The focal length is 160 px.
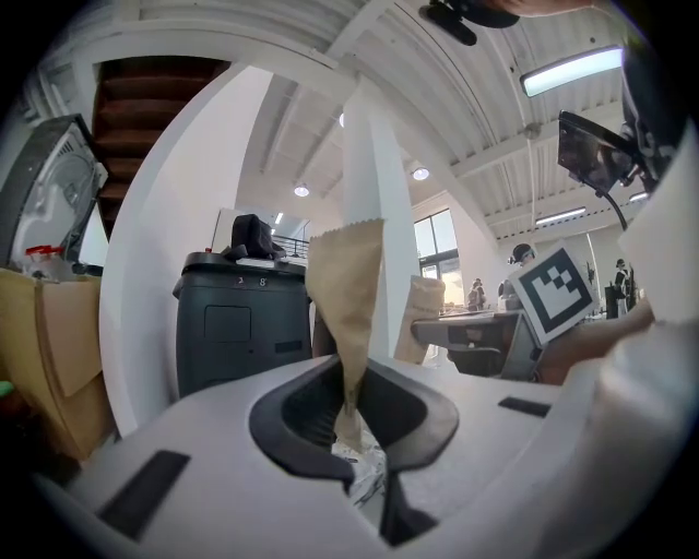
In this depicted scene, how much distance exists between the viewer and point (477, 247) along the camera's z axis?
4430mm

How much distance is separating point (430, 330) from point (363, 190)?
0.62 m

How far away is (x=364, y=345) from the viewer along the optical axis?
87 millimetres

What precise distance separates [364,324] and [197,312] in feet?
2.02

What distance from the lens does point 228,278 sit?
500 mm

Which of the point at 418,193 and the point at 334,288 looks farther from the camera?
the point at 418,193

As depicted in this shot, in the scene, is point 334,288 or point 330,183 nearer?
point 334,288

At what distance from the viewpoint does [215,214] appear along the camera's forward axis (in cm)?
131.4

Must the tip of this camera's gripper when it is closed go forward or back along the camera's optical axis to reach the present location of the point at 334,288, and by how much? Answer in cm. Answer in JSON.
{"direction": "back", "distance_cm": 2.2}

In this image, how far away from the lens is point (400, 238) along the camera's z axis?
57.0 centimetres

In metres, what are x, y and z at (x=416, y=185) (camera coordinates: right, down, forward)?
(2.410, -3.284, 5.184)

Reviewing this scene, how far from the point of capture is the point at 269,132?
3.53 metres

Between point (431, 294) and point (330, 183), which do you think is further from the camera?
point (330, 183)

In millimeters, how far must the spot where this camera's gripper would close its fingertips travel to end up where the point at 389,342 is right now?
395

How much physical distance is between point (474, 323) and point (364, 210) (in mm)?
575

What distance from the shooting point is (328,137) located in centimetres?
379.3

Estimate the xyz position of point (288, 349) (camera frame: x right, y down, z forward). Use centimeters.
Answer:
(-23.6, 28.7, 59.7)

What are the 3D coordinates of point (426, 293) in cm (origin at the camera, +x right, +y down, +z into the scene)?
(10.0, 2.1, 20.0)

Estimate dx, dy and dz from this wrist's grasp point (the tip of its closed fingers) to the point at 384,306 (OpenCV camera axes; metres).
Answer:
(0.101, 0.035, 0.379)

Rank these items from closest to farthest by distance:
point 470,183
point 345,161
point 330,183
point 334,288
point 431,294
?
point 334,288
point 431,294
point 345,161
point 470,183
point 330,183

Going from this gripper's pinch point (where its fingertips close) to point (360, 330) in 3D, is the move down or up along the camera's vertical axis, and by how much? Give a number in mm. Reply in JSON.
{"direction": "up", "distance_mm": 25}

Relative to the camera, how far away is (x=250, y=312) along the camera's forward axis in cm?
52.9

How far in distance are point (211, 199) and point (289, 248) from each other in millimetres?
5262

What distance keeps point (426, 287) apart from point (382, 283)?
0.30 metres

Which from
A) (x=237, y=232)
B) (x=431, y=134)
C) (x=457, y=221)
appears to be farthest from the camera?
(x=457, y=221)

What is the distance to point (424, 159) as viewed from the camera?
1.45 m

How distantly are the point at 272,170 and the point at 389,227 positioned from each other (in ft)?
20.40
